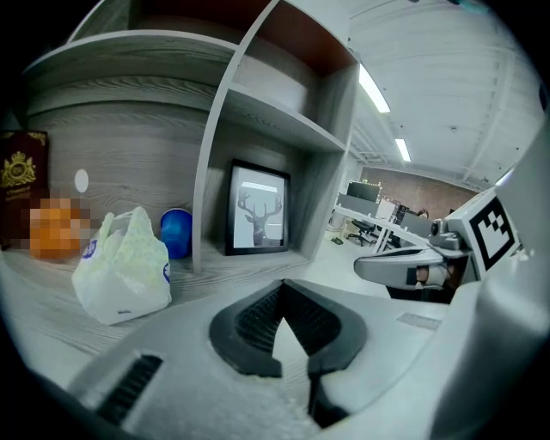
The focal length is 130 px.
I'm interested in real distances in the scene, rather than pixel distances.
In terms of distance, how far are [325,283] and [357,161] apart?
544.5 centimetres

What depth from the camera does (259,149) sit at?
11.14 inches

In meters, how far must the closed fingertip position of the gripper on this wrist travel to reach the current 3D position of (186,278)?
0.16

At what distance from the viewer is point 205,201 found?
260 millimetres

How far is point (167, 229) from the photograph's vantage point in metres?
0.19

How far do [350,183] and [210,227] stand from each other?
264.6 cm

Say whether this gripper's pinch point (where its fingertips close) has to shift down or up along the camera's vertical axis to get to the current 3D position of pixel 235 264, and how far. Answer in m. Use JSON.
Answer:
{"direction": "down", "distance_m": 0.033}

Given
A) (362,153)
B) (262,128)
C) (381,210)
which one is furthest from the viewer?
(362,153)

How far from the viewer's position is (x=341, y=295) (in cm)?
6.8

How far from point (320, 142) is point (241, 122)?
0.534 ft

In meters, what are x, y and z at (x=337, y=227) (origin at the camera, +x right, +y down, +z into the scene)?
(1.357, 0.199, 2.844)

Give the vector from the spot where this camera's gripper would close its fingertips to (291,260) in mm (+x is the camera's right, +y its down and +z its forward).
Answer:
(23, 45, 182)

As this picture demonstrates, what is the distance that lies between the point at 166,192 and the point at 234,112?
8.08 inches

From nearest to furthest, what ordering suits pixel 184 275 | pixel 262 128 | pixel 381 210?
1. pixel 184 275
2. pixel 262 128
3. pixel 381 210

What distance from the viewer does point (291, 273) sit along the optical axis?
245 millimetres

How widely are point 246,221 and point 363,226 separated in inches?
133.67

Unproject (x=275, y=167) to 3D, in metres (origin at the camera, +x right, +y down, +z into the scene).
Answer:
(-0.008, -0.133, 0.319)

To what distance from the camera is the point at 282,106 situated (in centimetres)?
15.2

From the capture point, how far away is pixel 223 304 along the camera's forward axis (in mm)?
60

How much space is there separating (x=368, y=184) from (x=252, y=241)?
2.48 meters

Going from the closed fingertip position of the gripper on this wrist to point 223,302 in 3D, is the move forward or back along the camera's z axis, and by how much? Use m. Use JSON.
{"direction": "back", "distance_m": 0.047}

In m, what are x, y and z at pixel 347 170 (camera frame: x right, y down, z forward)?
(2.449, -1.716, 4.137)

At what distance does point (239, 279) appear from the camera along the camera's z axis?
0.638 feet

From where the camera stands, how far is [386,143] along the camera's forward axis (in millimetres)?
2578

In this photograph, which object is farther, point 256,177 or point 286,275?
point 256,177

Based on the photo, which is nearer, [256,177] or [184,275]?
[184,275]

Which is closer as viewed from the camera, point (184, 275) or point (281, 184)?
point (184, 275)
